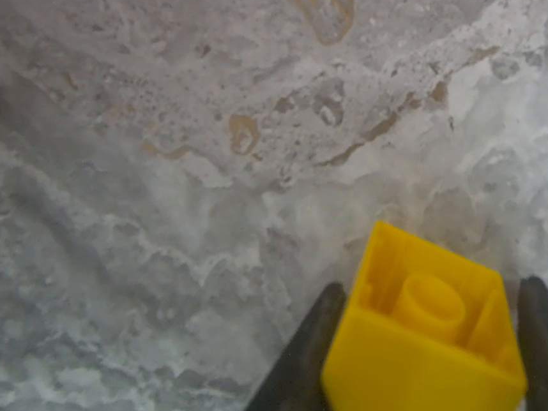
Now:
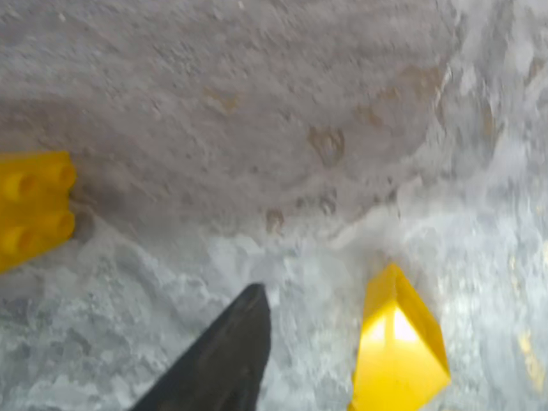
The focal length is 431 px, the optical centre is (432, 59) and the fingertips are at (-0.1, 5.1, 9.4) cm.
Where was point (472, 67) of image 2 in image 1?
out of view
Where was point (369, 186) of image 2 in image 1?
[398, 77]
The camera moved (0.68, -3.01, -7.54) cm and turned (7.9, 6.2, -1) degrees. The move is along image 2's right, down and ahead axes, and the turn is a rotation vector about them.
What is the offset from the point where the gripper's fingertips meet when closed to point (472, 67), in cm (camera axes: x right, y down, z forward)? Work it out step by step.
Match in image 1: out of view, so can't triangulate
Estimated depth ≈ 17.6 cm
Right of the camera = (x − centre x) × depth ÷ focal length = (472 − 432) × 17.6 ÷ 431 = 1.6 cm
Down from the camera = (y − centre y) × depth ÷ focal length = (67 − 59) × 17.6 ÷ 431 = 0.3 cm
From the fingertips = (right, down, depth) − fingertips = (1.6, 0.3, 17.6) − (-0.1, 5.1, 9.4) = (1.7, -4.8, 8.2) cm
Would the fingertips close on that exact spot? no
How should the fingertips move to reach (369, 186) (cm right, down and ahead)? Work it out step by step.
Match in image 1: (398, 77)
Lens distortion: small, but non-square pixels can throw off triangulation
Estimated depth ≈ 17.0 cm
Right of the camera ≈ -2.5 cm
Down from the camera ≈ 4.7 cm
From the fingertips = (right, down, depth) − fingertips = (-2.5, 4.7, 17.0) − (-0.1, 5.1, 9.4) = (-2.4, -0.4, 7.6) cm
Would the fingertips close on that exact spot? no
